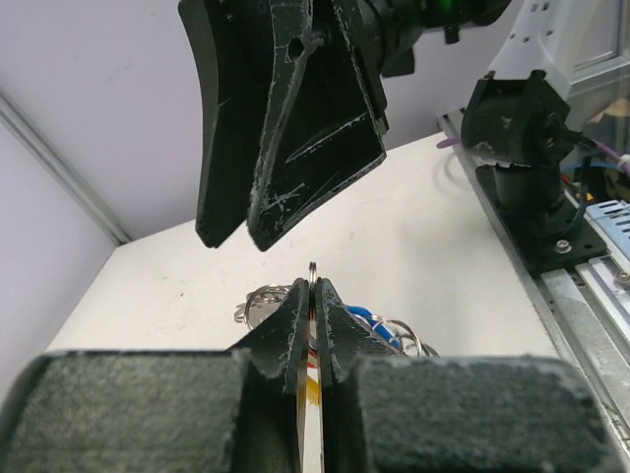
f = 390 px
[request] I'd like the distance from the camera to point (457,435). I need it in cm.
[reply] 3.0
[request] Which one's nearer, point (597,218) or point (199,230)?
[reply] point (199,230)
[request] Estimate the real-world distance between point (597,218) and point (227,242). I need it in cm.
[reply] 50.3
